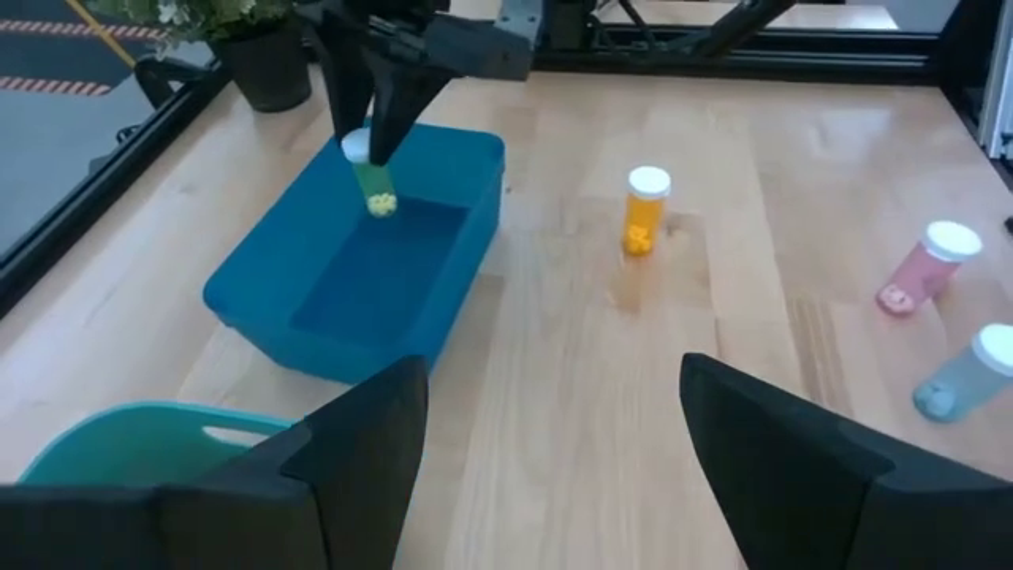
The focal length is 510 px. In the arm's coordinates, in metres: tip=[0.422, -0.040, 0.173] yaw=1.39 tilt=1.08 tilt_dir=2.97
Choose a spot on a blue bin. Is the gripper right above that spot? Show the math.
Blue bin: at (339, 285)
Spot straight below the gripper: below the image
Gap right in the image ≈ -0.136 m
Gap up in the image ≈ 0.184 m
Image right, in the arm's axes = (cos(yaw), sin(yaw)) = (cos(1.39), sin(1.39)) = (0.180, 0.984)
Image up, in the arm's axes = (-sin(yaw), cos(yaw)) = (-0.984, 0.180)
Move = gap right * image right + gap up * image up = -0.136 * (0.180, 0.984) + 0.184 * (-0.984, 0.180) = (-0.206, -0.101) m
New position = tip + move = (0.422, -0.040) + (-0.206, -0.101) = (0.216, -0.141) m
Distance to move = sqrt((-0.206)^2 + (-0.101)^2) = 0.229 m
Lined up (within 0.02 m)? 0.229 >= 0.02, so no
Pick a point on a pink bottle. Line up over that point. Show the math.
Pink bottle: at (947, 246)
Spot straight below the gripper: below the image
Gap right in the image ≈ 0.228 m
Gap up in the image ≈ 0.146 m
Image right, in the arm's axes = (cos(yaw), sin(yaw)) = (cos(1.39), sin(1.39)) = (0.180, 0.984)
Image up, in the arm's axes = (-sin(yaw), cos(yaw)) = (-0.984, 0.180)
Move = gap right * image right + gap up * image up = 0.228 * (0.180, 0.984) + 0.146 * (-0.984, 0.180) = (-0.103, 0.251) m
New position = tip + move = (0.422, -0.040) + (-0.103, 0.251) = (0.319, 0.211) m
Distance to move = sqrt((-0.103)^2 + 0.251^2) = 0.271 m
Lined up to begin with (within 0.02 m)? 0.271 >= 0.02, so no
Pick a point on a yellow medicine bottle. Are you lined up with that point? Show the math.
Yellow medicine bottle: at (649, 179)
Spot straight below the gripper: below the image
Gap right in the image ≈ 0.075 m
Gap up in the image ≈ 0.211 m
Image right, in the arm's axes = (cos(yaw), sin(yaw)) = (cos(1.39), sin(1.39)) = (0.180, 0.984)
Image up, in the arm's axes = (-sin(yaw), cos(yaw)) = (-0.984, 0.180)
Move = gap right * image right + gap up * image up = 0.075 * (0.180, 0.984) + 0.211 * (-0.984, 0.180) = (-0.194, 0.112) m
New position = tip + move = (0.422, -0.040) + (-0.194, 0.112) = (0.228, 0.072) m
Distance to move = sqrt((-0.194)^2 + 0.112^2) = 0.224 m
Lined up (within 0.02 m)? 0.224 >= 0.02, so no
